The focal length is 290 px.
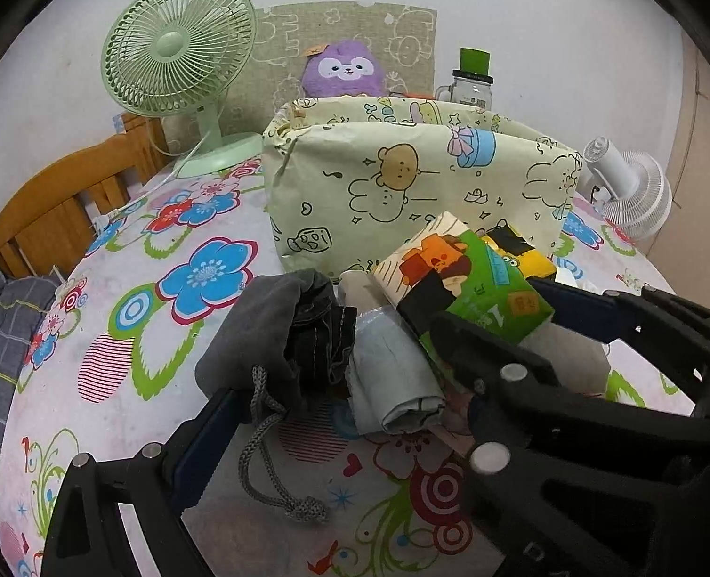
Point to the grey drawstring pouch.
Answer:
(265, 329)

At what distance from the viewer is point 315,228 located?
14.7cm

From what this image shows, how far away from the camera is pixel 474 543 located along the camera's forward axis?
0.251 feet

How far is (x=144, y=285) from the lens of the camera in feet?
0.638

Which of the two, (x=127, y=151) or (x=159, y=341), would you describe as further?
(x=127, y=151)

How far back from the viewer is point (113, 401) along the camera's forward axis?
12.0 cm

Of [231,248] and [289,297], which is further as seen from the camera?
[231,248]

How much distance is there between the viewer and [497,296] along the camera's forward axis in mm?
103

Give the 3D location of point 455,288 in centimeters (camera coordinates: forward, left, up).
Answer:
(11.1, -4.0, 0.0)

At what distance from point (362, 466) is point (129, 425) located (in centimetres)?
13.0

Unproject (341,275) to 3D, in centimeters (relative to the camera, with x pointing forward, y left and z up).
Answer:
(17.3, 0.8, 0.8)

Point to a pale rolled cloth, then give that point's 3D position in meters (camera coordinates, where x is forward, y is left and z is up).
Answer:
[392,376], at (0.111, -0.015, -0.035)

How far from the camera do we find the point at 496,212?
0.155 m

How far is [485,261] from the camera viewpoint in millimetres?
111

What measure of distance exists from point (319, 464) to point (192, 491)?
0.199 ft

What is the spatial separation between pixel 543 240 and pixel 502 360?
0.152 metres

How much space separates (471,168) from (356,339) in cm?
10.4

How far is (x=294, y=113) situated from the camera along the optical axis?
21.5 cm

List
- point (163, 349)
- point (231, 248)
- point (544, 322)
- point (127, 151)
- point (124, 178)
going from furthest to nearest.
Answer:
1. point (124, 178)
2. point (127, 151)
3. point (231, 248)
4. point (163, 349)
5. point (544, 322)
